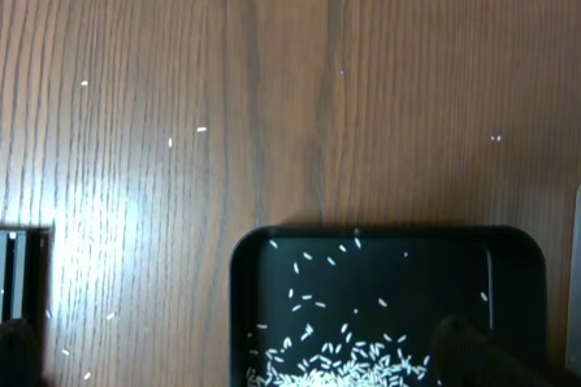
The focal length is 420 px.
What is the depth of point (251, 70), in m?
0.299
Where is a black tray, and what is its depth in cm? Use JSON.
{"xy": [421, 268], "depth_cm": 28.6}
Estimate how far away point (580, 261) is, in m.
0.284
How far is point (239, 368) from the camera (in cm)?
27.9
